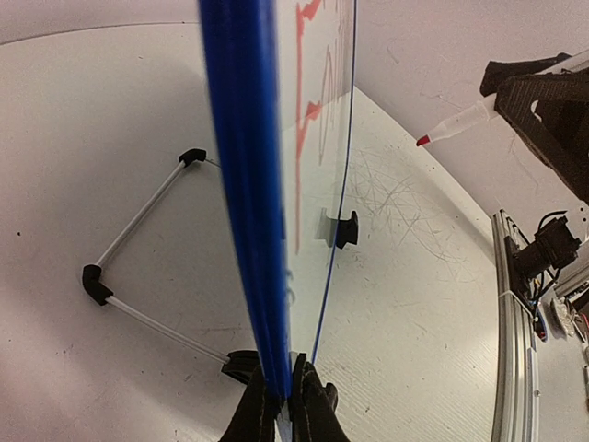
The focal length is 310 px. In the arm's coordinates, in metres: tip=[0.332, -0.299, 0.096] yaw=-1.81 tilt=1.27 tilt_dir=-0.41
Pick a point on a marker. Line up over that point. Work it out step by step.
Marker: at (481, 110)
Spot straight below the gripper: (209, 408)
Error right in the picture ≈ 0.048 m
Error up in the picture ≈ 0.082 m
Picture right, in the arm's axes = (cos(yaw), sin(yaw)) = (cos(-1.81), sin(-1.81)) = (-0.237, -0.972)
Picture up, in the arm's axes = (-sin(yaw), cos(yaw)) = (0.972, -0.237)
Move = error right · picture right + error up · picture up = 0.048 · (-0.237, -0.972) + 0.082 · (0.972, -0.237) = (0.068, -0.066) m
New position = tip + move = (0.332, -0.299) + (0.068, -0.066) = (0.400, -0.365) m
Distance to move = √(0.068² + (-0.066)²) = 0.095 m
Lined up before moving (within 0.02 m)? 0.095 ≥ 0.02, so no
